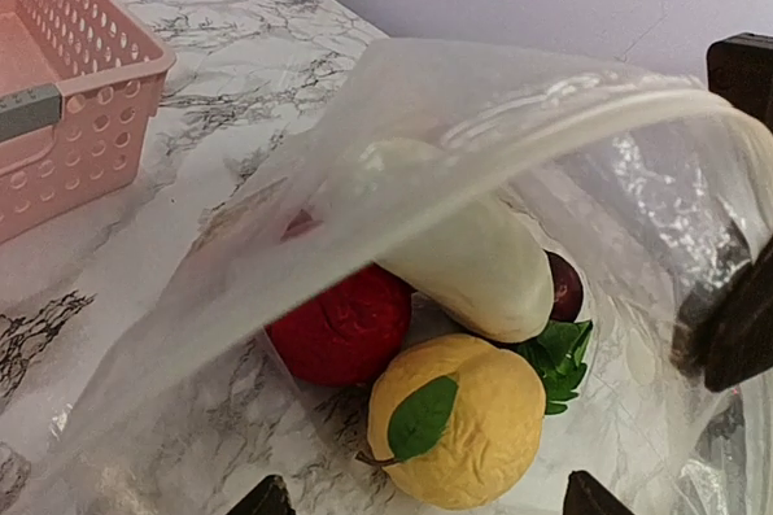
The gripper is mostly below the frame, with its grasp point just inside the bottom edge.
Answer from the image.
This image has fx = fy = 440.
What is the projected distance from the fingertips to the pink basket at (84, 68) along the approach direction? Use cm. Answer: Looks like 17 centimeters.
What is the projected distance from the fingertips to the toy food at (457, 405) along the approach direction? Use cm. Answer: Looks like 5 centimeters.
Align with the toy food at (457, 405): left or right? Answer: Right, judging by the image.
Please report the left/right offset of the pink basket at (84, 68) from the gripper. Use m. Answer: 0.21 meters left, approximately.
